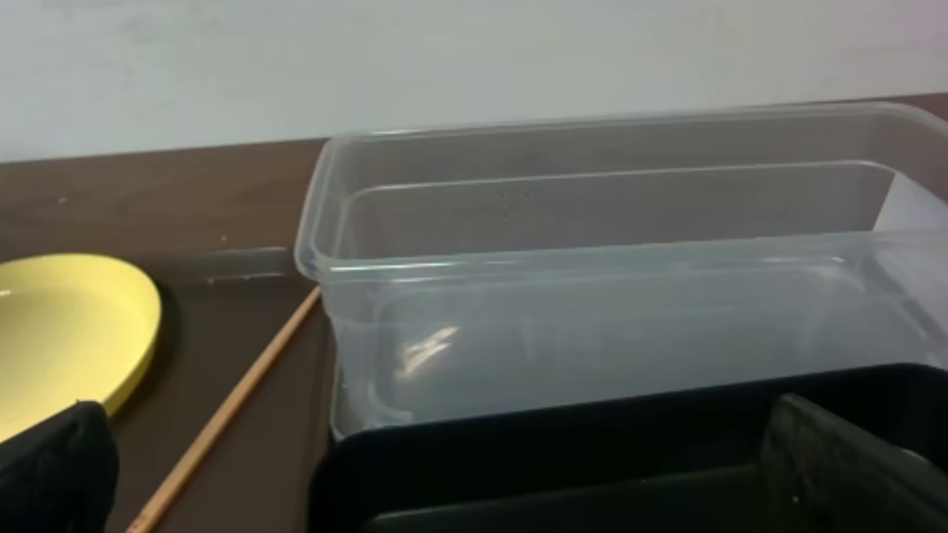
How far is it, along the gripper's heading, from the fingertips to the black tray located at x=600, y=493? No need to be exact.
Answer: 13 centimetres
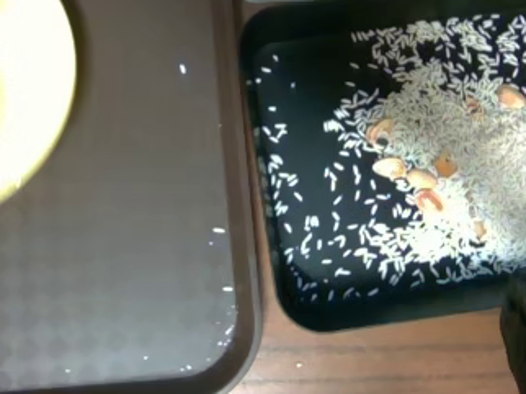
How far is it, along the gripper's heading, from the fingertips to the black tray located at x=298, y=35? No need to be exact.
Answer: 27 centimetres
